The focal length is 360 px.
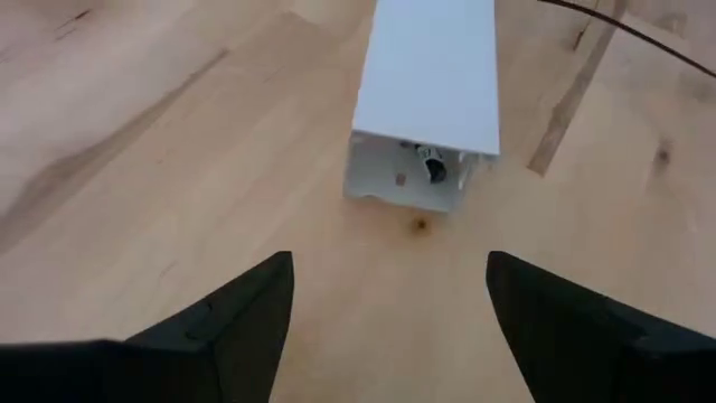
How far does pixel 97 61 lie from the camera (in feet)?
0.63

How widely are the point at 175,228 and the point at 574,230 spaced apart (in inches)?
7.21

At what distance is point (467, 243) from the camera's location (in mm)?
164

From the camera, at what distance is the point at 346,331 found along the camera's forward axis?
142 millimetres

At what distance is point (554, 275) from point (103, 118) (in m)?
0.20

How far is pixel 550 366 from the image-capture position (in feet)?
0.25

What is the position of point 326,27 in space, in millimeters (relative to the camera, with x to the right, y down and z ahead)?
(-21, -110, 222)

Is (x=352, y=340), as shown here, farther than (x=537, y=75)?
No

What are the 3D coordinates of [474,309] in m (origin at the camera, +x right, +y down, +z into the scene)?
(0.048, 0.043, 0.151)

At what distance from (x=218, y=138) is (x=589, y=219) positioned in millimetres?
186

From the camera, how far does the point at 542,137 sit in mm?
198

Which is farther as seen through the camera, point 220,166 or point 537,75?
point 537,75

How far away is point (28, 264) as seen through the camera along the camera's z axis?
141mm

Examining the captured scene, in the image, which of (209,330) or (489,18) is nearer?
(209,330)

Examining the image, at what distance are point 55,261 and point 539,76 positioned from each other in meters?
0.26

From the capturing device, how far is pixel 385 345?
0.14m

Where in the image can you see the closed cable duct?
(431,77)

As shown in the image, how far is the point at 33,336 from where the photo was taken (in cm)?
13.0
